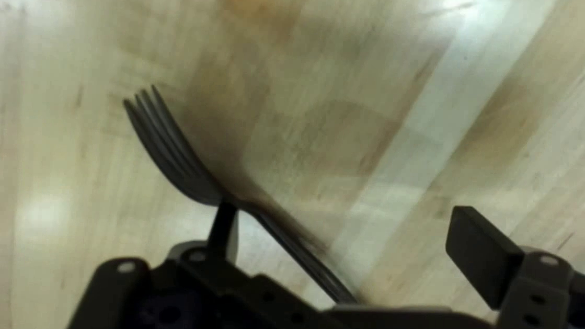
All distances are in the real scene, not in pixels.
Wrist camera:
Question: How much is the distance from the spot at (17, 127) to the spot at (473, 7)? Reply in plain English.
Answer: roughly 15.9 centimeters

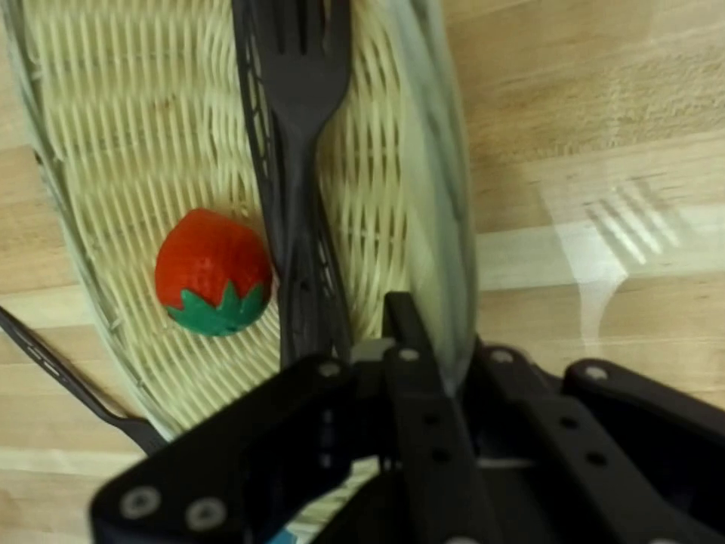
Question: How much is the distance from the spot at (342, 279) to the spot at (307, 191)? Reply in plain English.
Answer: roughly 3.6 centimeters

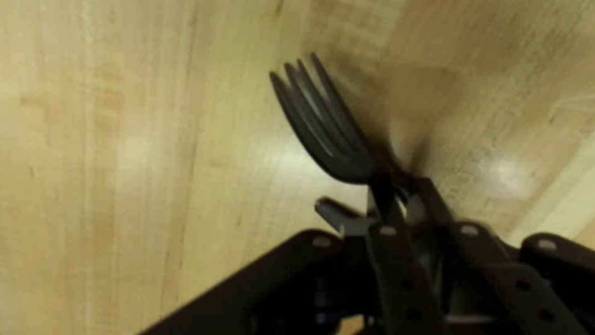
Question: How much is the distance from the spot at (207, 138) to the spot at (28, 99)? Reply in plain English.
Answer: roughly 5.8 centimeters

